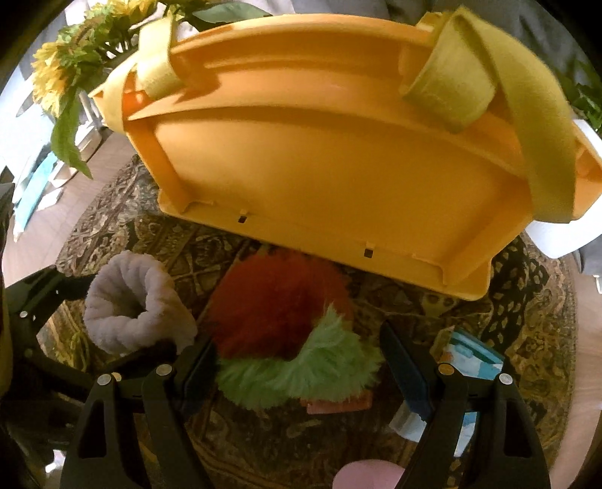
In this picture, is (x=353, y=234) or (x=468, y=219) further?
(x=353, y=234)

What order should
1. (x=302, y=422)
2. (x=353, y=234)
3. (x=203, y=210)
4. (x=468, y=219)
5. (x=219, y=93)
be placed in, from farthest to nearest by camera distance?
(x=203, y=210)
(x=353, y=234)
(x=302, y=422)
(x=468, y=219)
(x=219, y=93)

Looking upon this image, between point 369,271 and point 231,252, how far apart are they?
103mm

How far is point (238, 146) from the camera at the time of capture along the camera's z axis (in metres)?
0.109

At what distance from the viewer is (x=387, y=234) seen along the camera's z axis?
13.6 centimetres

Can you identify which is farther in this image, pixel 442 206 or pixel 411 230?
pixel 411 230

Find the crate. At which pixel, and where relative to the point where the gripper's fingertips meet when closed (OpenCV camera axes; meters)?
(339, 158), offset (0.014, -0.081, -0.033)

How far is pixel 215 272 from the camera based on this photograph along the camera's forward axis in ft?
0.545

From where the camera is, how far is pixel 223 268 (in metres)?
0.167

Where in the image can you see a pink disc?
(369, 475)

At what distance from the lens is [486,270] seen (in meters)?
0.123

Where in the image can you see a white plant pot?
(572,233)

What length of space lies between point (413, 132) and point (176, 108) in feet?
0.335

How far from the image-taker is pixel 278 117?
0.085 meters

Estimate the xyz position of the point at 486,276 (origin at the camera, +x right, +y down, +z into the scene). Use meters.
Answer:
(0.126, 0.013, 0.125)

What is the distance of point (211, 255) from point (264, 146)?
0.103 metres

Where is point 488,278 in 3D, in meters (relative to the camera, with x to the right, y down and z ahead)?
(0.131, 0.014, 0.127)

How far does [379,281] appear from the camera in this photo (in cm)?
15.4

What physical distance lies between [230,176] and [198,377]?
116 mm

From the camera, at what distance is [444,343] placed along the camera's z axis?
0.373 feet
